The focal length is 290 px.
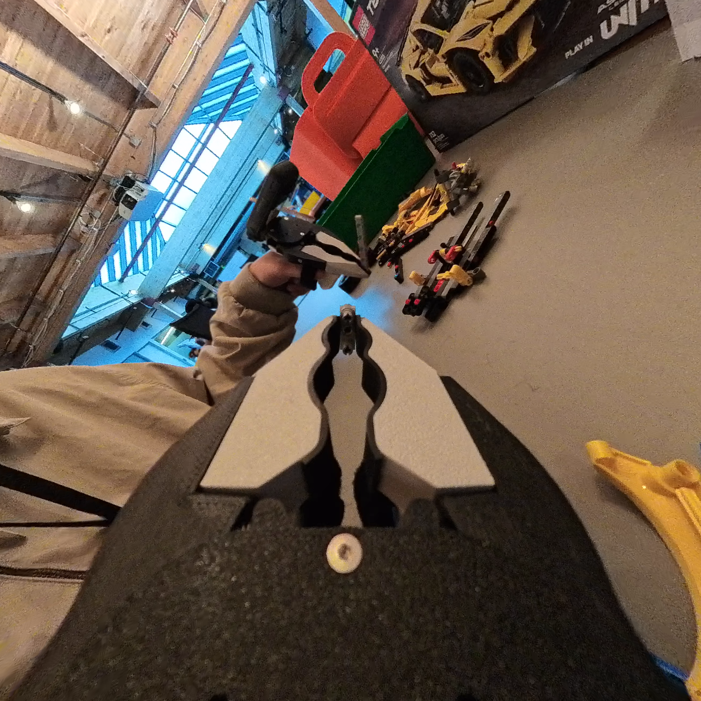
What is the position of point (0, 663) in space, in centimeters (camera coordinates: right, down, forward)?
(-23.2, 20.7, 19.5)

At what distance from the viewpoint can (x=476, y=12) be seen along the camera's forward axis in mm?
349

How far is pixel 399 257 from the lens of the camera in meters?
0.451

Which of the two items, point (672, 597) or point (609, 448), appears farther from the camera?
point (609, 448)

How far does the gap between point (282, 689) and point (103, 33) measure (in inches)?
202.51

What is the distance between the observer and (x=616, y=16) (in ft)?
0.900

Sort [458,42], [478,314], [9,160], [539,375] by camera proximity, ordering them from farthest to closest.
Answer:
[9,160], [458,42], [478,314], [539,375]

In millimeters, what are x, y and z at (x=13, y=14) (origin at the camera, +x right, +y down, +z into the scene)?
(-2708, -2696, 2362)

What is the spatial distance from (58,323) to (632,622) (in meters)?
6.383

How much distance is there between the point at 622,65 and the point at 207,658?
469mm

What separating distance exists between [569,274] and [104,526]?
1.463 ft

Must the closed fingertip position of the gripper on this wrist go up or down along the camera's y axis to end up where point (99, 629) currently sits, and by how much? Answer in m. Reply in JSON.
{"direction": "down", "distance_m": 0.057}

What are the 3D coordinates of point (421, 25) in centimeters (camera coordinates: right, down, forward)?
(9.8, -44.8, 40.5)

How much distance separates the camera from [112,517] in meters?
0.285

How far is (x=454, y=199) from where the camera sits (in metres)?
0.366

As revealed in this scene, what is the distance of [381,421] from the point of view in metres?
0.079

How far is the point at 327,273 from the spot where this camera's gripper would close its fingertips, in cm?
30.3

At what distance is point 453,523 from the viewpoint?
5.8 centimetres

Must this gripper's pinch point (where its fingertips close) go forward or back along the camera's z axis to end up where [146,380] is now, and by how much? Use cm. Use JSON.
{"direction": "forward", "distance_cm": 29.8}

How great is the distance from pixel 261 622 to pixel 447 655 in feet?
0.085

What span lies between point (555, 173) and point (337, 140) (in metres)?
0.630

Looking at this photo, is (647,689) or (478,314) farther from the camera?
(478,314)

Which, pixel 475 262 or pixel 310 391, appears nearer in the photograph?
pixel 310 391

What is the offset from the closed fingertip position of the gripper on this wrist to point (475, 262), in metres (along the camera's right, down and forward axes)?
(0.115, -0.065, 0.116)

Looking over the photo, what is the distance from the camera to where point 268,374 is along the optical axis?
0.097 metres

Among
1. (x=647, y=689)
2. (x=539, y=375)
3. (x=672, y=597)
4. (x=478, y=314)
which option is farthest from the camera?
(x=478, y=314)

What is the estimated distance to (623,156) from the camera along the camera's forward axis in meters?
0.208
